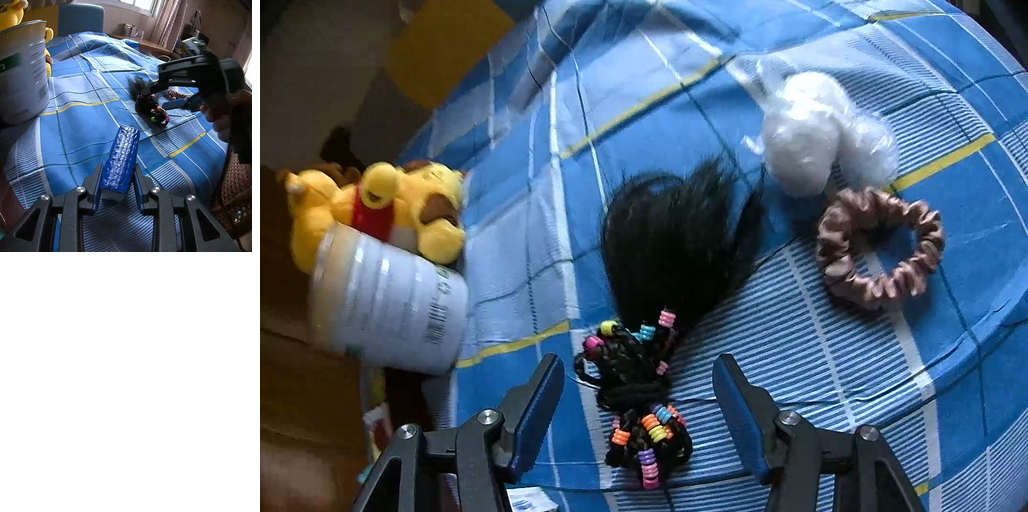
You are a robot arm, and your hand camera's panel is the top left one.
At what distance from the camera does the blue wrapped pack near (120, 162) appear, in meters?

~0.103 meters

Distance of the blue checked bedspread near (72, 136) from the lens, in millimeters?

~165 millimeters

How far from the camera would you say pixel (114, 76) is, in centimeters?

~33.1 centimeters

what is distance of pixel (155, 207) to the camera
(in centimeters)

~6.2 centimeters

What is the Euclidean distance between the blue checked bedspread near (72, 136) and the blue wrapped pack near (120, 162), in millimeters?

~99 millimeters

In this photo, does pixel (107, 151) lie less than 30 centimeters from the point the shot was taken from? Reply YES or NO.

YES

